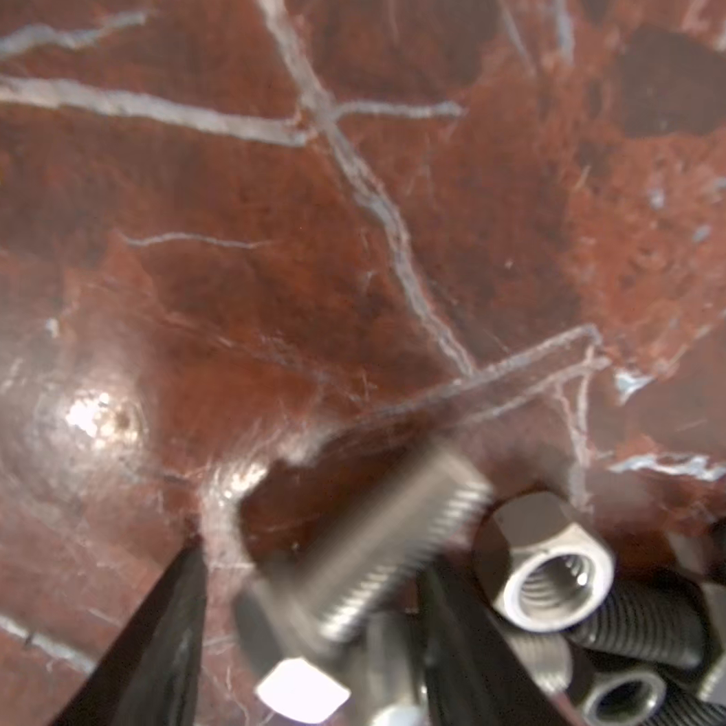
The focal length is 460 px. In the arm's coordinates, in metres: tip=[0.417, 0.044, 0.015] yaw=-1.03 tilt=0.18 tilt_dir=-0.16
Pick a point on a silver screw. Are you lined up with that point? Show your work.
Silver screw: pixel (377, 558)
Spot straight below the gripper: (310, 579)
Offset right in the picture ≈ 0.011 m
Offset up in the picture ≈ 0.012 m
Picture right, in the arm's axes = (cos(yaw), sin(yaw)) = (cos(-1.03), sin(-1.03)) = (0.515, -0.857)
Picture up, in the arm's axes = (-sin(yaw), cos(yaw)) = (0.857, 0.515)
Move = offset right * picture right + offset up * picture up = 0.011 * (0.515, -0.857) + 0.012 * (0.857, 0.515) = (0.016, -0.003) m
Goal = tip + move = (0.417, 0.044) + (0.016, -0.003) = (0.433, 0.041) m
Distance to move = sqrt(0.016^2 + (-0.003)^2) = 0.016 m
Lined up (within 0.02 m)? 0.016 < 0.02, so yes
